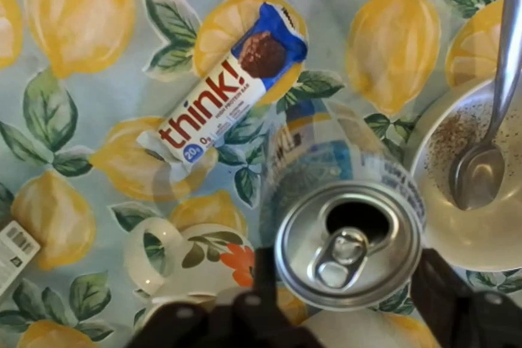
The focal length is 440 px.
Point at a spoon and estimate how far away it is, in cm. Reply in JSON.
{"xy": [476, 172], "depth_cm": 33.6}
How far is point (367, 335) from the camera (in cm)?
37.1
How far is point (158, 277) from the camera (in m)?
0.284
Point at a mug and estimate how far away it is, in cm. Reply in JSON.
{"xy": [208, 250], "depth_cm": 31.6}
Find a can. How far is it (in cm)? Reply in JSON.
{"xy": [343, 207], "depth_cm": 15.7}
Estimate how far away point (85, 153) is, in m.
0.331
